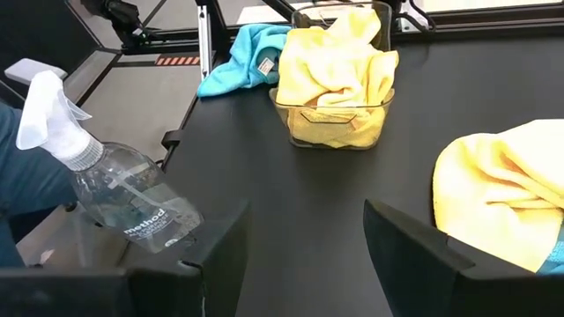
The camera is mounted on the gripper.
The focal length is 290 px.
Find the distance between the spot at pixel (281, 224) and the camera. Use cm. roughly 40.0cm
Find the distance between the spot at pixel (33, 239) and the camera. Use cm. roughly 145.2cm
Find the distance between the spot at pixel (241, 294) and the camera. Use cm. roughly 35.5cm
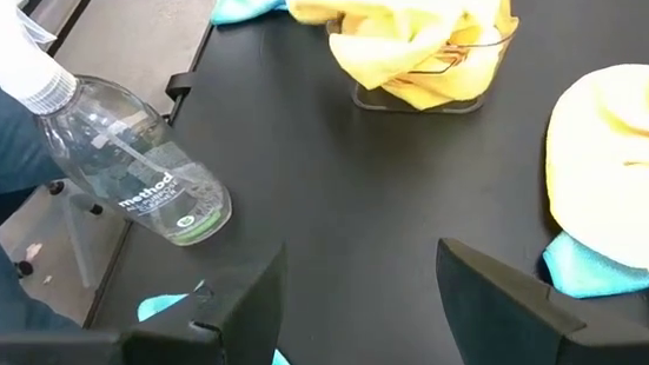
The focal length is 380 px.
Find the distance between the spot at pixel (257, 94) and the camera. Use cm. roughly 47.6cm
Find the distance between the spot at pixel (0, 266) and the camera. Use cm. roughly 77.6cm
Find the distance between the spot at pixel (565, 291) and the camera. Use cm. roughly 29.5cm
